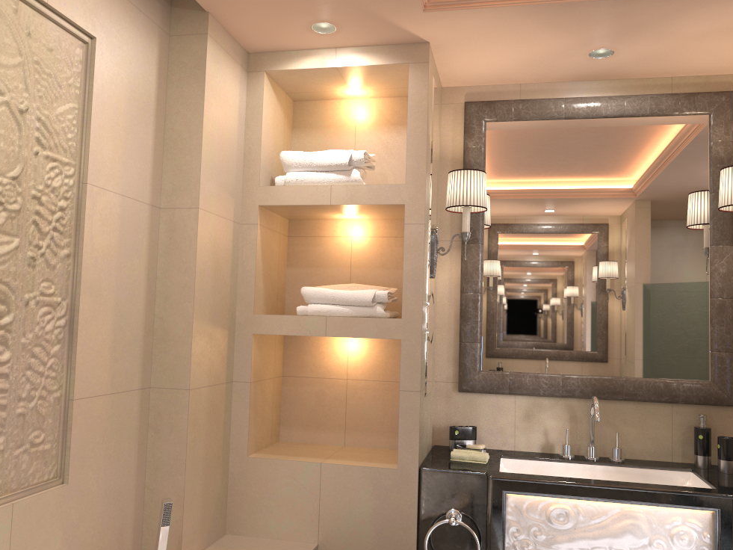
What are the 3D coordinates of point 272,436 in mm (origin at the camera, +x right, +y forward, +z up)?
(-413, 2905, -707)

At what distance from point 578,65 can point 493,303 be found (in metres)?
1.07

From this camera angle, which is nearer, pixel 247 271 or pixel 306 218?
pixel 247 271

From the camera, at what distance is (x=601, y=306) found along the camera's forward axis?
9.34 feet

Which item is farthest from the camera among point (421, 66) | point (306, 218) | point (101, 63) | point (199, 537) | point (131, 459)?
point (306, 218)

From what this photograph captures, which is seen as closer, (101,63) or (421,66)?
(101,63)

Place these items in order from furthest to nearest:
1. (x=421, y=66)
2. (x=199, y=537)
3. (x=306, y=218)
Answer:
(x=306, y=218), (x=421, y=66), (x=199, y=537)

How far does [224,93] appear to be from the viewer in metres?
2.55

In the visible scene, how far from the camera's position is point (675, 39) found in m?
2.52

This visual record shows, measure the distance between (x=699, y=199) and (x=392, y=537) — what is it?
1.87 metres

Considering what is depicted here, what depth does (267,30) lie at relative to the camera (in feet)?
8.35

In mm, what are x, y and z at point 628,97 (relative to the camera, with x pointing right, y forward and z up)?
(1134, 2878, 770)

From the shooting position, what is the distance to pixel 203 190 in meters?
2.39

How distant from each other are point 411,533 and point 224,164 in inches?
61.8

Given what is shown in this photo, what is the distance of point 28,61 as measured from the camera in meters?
1.76

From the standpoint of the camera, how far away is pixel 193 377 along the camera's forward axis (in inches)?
91.8

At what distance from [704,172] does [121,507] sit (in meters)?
2.61

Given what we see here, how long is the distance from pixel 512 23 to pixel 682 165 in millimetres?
1011

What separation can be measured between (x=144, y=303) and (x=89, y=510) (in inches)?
26.9

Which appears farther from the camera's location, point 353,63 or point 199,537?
point 353,63

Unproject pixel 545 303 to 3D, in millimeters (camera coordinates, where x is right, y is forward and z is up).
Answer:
(784, 2897, -126)

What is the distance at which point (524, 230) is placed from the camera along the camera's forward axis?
2.94 meters

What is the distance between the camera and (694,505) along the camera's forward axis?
2.23 meters
